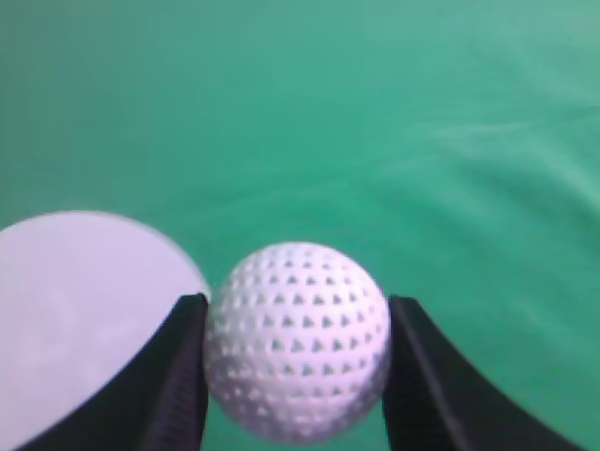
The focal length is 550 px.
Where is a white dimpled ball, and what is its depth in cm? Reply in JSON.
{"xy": [297, 341], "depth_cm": 10.1}
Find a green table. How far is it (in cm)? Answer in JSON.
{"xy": [381, 113], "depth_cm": 26.8}
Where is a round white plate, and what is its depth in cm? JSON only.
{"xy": [37, 326], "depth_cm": 24.5}
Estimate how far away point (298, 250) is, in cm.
11.3
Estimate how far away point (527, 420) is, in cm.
7.5
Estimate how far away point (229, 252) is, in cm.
25.9
